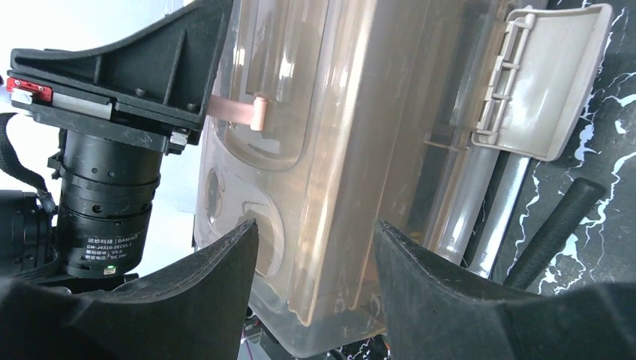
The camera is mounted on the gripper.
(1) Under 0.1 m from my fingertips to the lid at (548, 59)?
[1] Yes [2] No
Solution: [2]
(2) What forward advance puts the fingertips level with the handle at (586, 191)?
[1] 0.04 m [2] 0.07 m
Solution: [2]
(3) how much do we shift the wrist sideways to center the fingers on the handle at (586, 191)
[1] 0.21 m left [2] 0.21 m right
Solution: [2]
